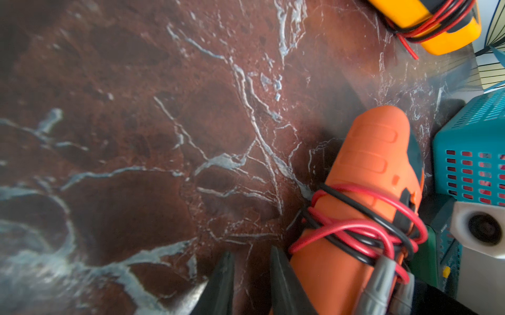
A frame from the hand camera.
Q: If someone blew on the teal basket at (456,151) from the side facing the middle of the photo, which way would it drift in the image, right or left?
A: right
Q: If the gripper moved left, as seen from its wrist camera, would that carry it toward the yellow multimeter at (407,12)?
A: no
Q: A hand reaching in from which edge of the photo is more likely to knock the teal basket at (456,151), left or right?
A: right
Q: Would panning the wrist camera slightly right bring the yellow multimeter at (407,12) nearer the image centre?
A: yes
